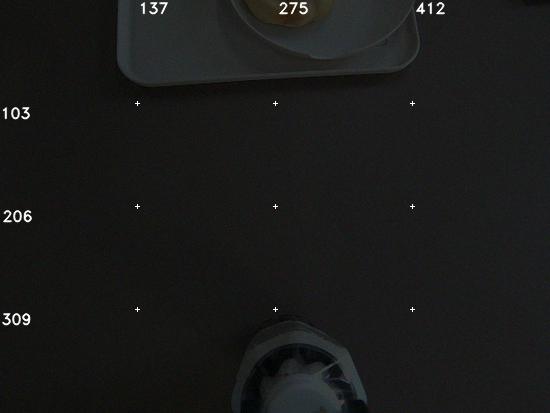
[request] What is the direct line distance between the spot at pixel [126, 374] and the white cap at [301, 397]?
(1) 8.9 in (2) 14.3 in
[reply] 1
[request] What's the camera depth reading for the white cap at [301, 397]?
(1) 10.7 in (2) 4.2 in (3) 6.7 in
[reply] 3
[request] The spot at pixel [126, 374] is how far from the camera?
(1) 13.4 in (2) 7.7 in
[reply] 1
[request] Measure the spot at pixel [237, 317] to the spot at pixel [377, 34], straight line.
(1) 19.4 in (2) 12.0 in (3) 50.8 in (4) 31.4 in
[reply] 2
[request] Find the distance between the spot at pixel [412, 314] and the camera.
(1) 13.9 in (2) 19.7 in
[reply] 1
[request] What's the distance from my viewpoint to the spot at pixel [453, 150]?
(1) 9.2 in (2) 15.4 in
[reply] 2
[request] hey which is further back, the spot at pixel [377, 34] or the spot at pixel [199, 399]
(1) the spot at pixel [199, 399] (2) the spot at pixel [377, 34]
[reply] 2
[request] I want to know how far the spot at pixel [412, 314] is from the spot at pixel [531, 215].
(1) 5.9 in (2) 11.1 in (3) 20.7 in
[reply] 1
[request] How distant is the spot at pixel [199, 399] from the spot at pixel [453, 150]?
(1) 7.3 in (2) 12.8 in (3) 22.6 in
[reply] 2
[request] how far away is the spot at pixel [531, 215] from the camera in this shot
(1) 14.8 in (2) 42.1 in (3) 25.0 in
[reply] 1
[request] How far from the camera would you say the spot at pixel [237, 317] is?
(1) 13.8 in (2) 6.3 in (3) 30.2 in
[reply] 1
